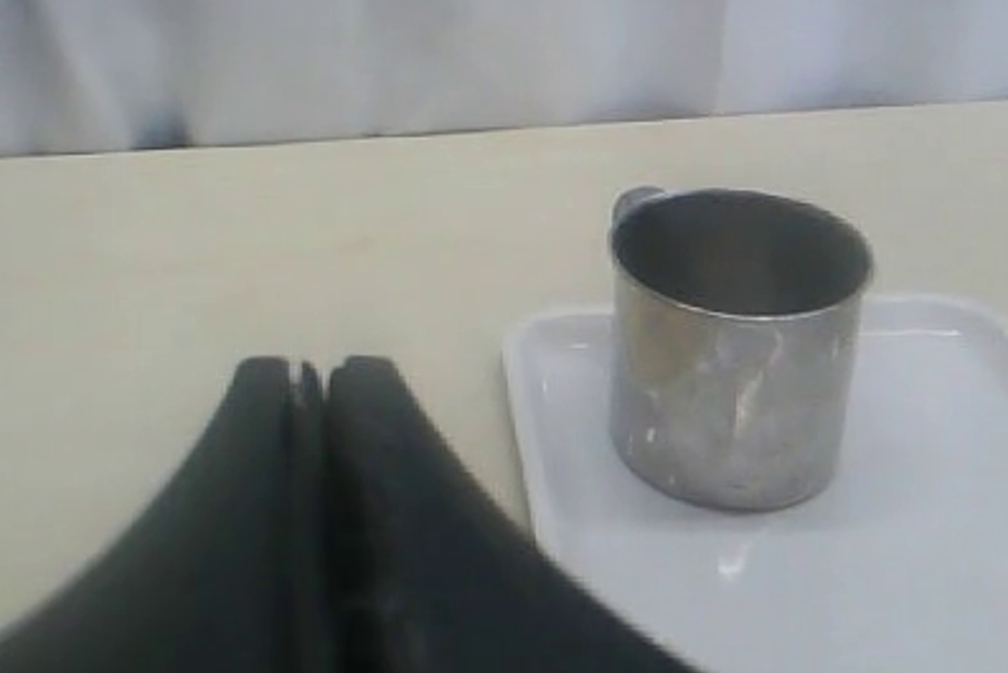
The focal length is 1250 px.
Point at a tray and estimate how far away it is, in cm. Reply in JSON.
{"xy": [943, 615], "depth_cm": 38.3}
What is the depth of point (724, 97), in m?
0.731
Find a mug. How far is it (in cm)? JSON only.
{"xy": [740, 285], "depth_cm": 46.8}
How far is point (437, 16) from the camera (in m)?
0.706
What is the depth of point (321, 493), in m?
0.100
